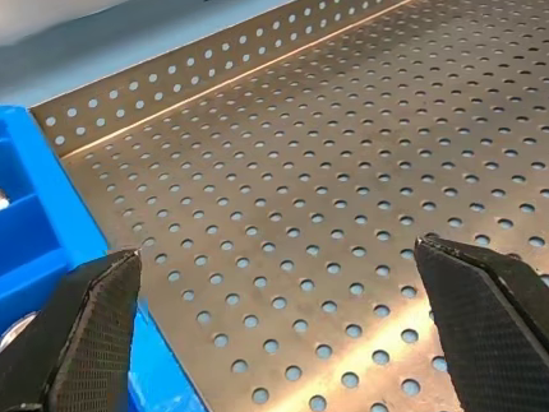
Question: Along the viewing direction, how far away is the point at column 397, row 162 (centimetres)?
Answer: Roughly 29.0 cm from the viewpoint.

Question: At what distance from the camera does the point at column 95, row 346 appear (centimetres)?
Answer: 7.7 cm or so.

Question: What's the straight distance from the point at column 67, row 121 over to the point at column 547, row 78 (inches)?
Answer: Around 12.4 in, point to point.

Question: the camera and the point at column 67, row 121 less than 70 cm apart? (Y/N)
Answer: Y

